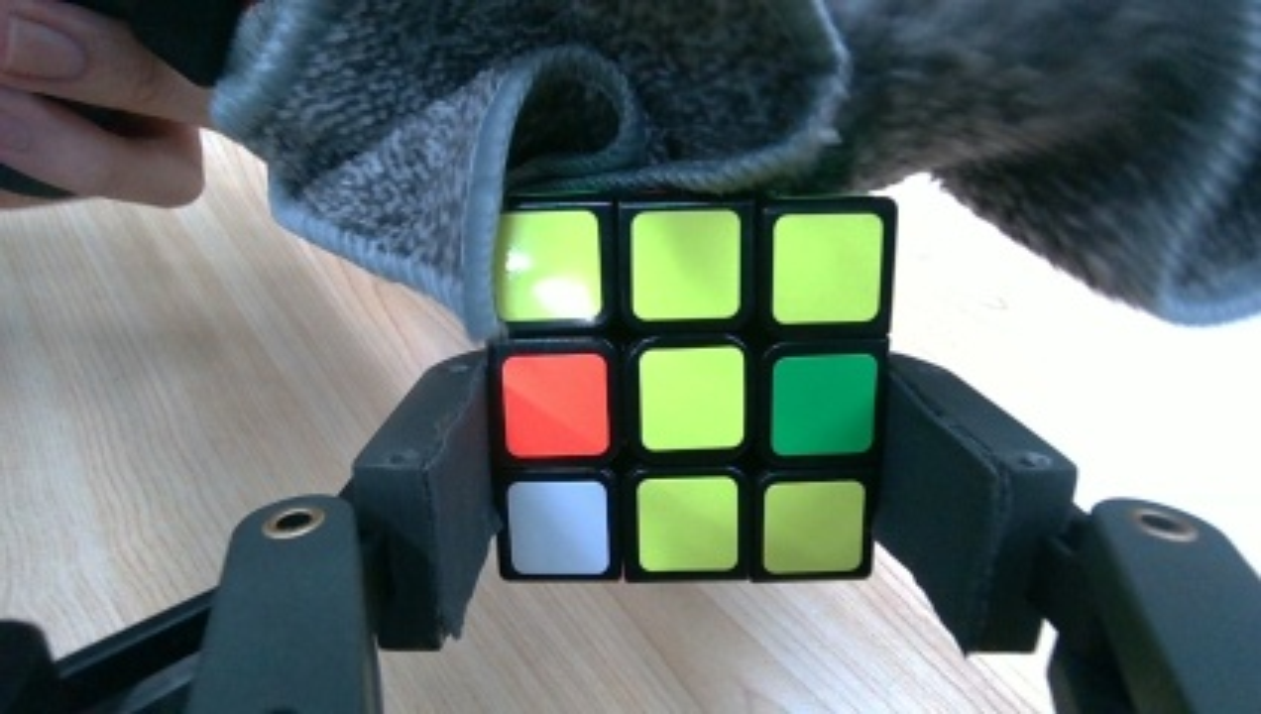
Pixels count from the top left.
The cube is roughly 5.4 centimetres across.
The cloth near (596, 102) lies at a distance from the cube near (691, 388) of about 5.4 centimetres.
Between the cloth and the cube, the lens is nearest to the cube.
